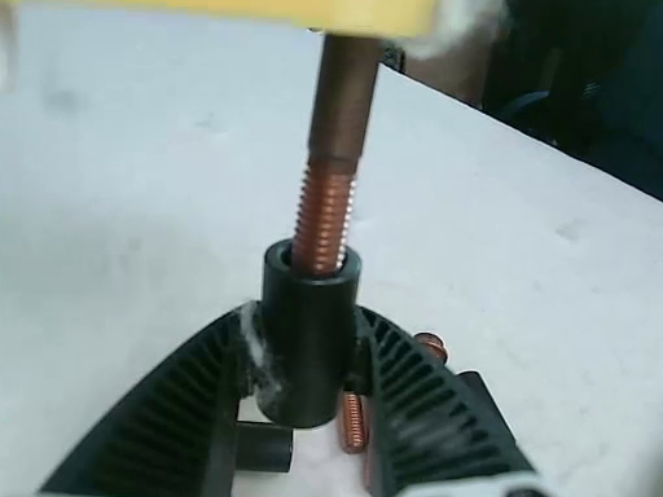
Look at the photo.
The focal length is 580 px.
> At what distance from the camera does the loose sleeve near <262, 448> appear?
~0.218 meters
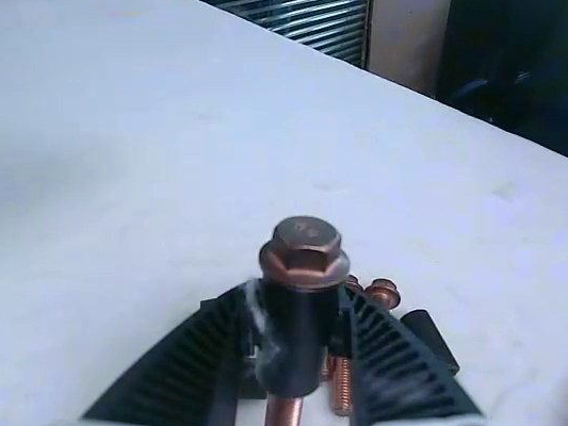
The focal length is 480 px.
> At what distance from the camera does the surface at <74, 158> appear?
~0.369 meters
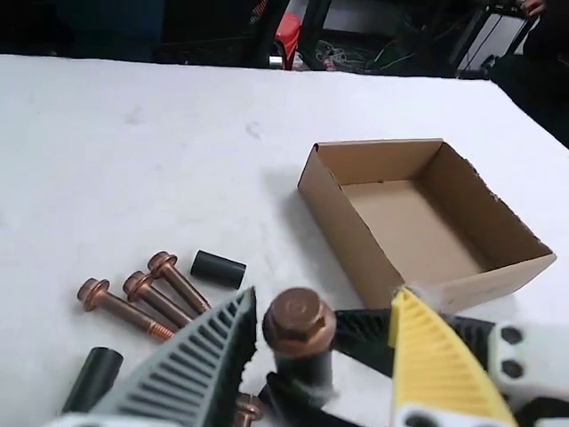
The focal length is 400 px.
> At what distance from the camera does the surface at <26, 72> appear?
~0.459 meters
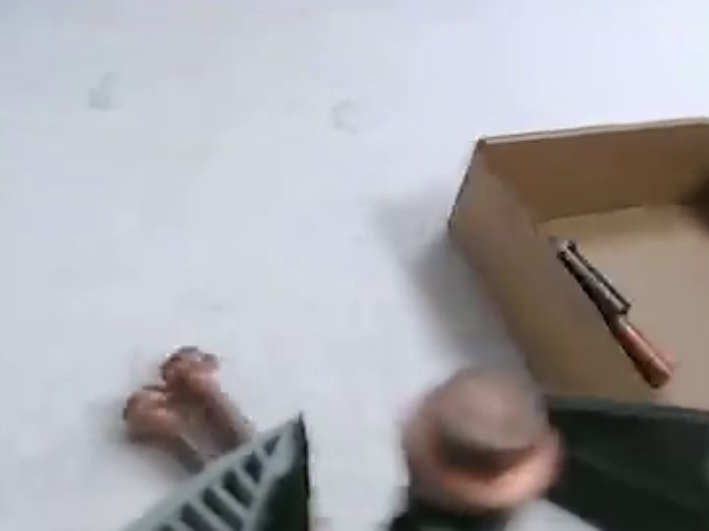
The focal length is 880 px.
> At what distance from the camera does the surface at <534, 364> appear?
~0.366 meters
